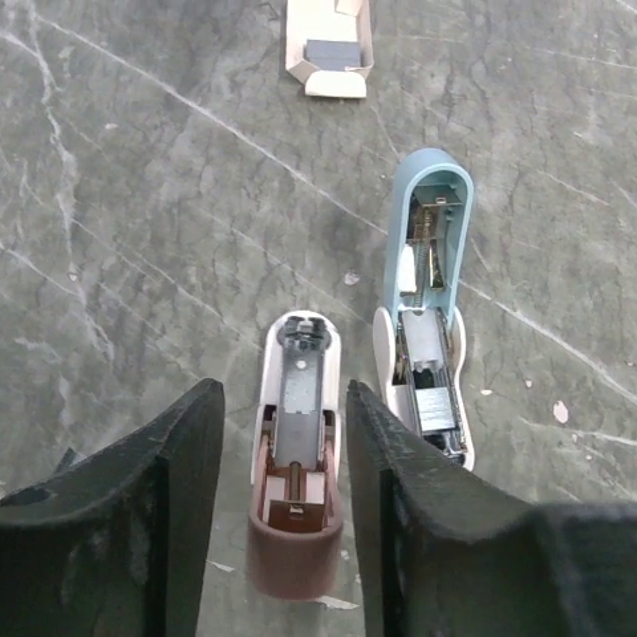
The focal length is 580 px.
how far left-right is the small white carton at pixel 315,47 relative to the hand
Use inches. Positive means right.
+0.3
Along the approach direction, how far is the teal mini stapler at pixel 416,324 past the fingertips (inches)?
1.8
The small white carton at pixel 315,47: how far in front of the fingers, along the direction the hand points (inches)?
8.0
In this picture, the teal mini stapler at pixel 416,324 is left of the gripper or right?
right
